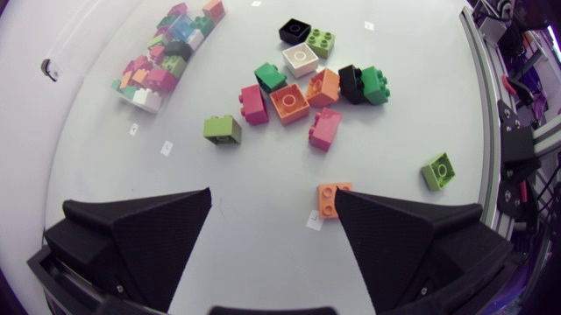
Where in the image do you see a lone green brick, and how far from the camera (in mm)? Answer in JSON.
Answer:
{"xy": [437, 171], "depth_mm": 154}

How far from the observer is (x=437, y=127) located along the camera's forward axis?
0.604 ft

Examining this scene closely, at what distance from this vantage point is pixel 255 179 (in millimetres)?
204

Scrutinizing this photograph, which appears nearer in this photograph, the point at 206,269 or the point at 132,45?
the point at 132,45

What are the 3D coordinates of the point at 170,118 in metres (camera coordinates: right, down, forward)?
(-0.139, -0.033, 0.245)

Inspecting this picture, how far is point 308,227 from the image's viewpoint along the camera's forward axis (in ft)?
0.597

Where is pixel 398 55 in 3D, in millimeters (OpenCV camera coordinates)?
(178, -123, 219)

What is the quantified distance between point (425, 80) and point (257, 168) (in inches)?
9.96

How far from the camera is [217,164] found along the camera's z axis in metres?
0.215

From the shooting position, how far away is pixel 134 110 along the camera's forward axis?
0.265 meters

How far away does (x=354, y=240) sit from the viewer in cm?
8.1

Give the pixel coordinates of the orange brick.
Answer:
(330,199)

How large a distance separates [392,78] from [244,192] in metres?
0.226

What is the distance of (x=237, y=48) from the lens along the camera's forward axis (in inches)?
10.26

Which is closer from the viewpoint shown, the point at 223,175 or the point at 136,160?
the point at 223,175

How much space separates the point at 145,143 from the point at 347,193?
266 millimetres

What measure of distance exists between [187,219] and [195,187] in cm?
14.7

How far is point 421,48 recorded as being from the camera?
0.217 m

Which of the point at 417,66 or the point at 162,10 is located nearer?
the point at 162,10
